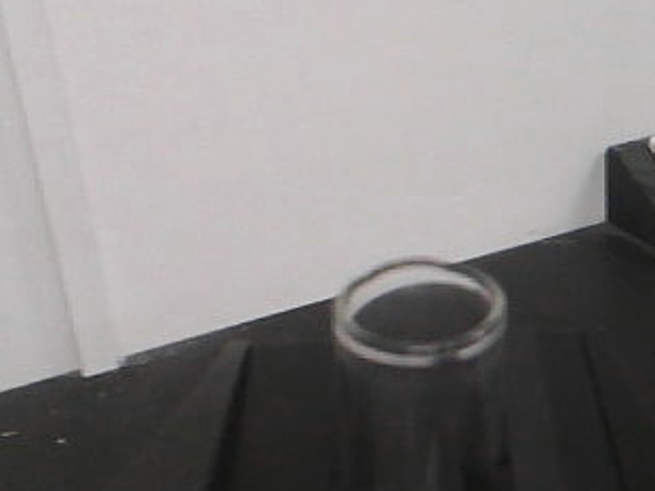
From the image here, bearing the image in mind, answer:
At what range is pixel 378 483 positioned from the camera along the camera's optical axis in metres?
0.100

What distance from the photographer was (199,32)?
0.710m

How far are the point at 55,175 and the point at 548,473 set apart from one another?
65.0 centimetres

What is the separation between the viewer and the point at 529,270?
2.678 ft

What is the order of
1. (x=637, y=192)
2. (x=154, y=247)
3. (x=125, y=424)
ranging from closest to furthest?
1. (x=125, y=424)
2. (x=154, y=247)
3. (x=637, y=192)

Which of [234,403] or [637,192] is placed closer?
[234,403]

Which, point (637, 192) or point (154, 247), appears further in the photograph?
point (637, 192)

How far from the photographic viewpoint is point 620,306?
2.454ft

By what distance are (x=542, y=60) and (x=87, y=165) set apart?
1.171 feet

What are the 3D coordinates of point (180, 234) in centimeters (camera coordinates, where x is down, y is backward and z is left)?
(-0.8, -75.7, 10.5)

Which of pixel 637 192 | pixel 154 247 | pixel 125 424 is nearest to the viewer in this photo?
pixel 125 424

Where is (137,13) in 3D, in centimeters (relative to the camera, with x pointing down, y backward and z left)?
(-15.4, -69.2, 12.5)

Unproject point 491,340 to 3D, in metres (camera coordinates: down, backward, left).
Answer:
(0.009, -0.101, -0.016)

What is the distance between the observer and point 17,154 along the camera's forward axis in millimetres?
698

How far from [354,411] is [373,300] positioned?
0.011 m

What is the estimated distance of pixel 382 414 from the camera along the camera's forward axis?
0.324 ft

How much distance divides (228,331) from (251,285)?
1.52 inches

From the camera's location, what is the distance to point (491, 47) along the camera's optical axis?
78.9cm

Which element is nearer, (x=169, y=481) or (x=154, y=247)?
(x=169, y=481)

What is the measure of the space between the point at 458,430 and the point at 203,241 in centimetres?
67.3

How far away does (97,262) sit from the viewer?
742mm

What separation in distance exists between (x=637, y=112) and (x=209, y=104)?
1.205 feet

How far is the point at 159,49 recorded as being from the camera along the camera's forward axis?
70.4 cm
